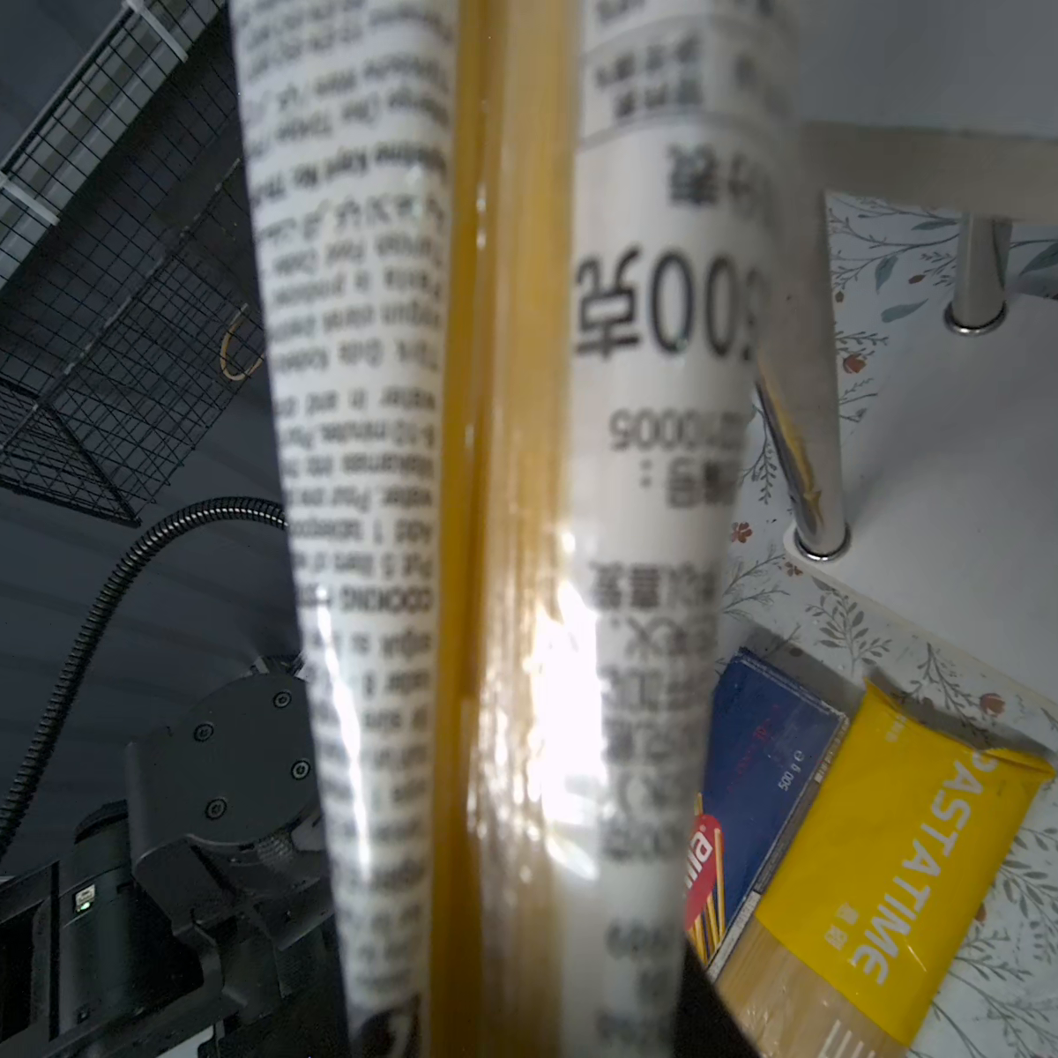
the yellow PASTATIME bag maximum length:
139 millimetres.
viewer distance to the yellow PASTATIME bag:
315 millimetres.
